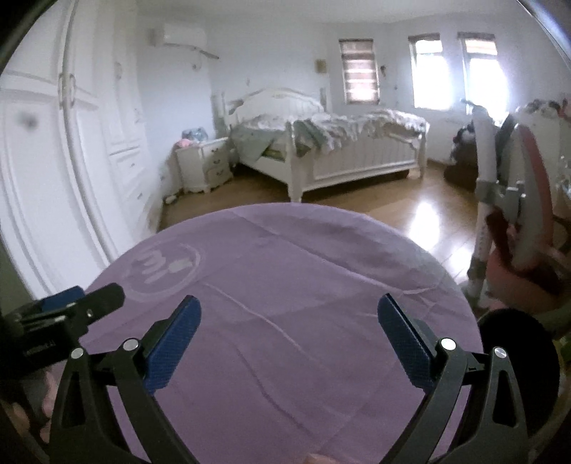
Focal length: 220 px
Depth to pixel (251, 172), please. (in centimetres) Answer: Around 295.1 cm.
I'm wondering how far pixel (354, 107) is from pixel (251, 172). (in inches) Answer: Around 94.3 in.
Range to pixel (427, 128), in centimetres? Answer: Around 206.1 cm.
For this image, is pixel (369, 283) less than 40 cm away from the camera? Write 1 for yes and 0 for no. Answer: 1
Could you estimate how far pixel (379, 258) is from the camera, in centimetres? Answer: Around 27.5 cm.
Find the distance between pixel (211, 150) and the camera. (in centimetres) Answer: Around 241.1 cm.
